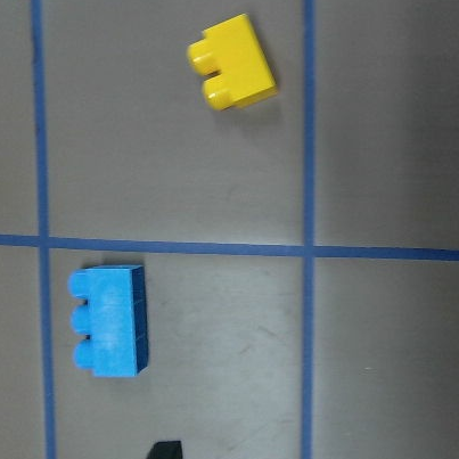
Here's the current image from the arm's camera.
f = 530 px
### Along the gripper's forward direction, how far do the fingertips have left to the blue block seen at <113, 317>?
About 28.9 centimetres.

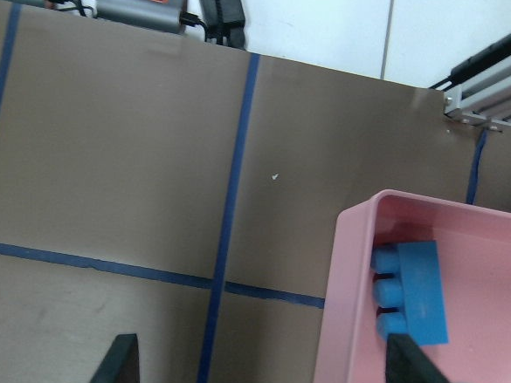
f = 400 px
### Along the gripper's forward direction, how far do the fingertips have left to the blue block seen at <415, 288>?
About 20.8 centimetres.

